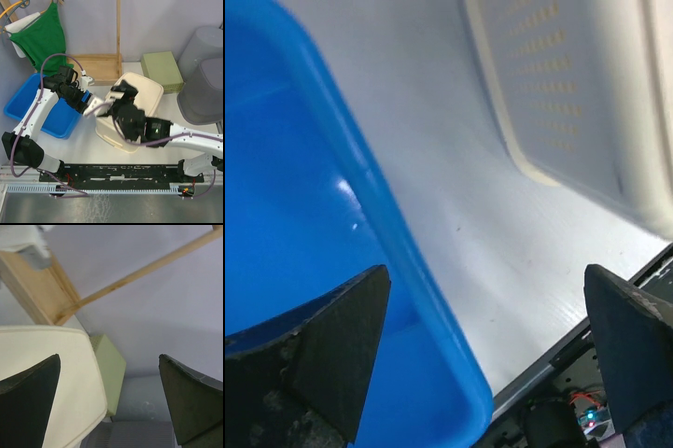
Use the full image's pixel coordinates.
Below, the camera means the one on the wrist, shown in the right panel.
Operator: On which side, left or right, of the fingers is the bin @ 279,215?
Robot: Easy: left.
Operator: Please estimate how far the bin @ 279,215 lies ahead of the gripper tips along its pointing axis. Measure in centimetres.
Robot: 11.5 cm in the pointing direction.
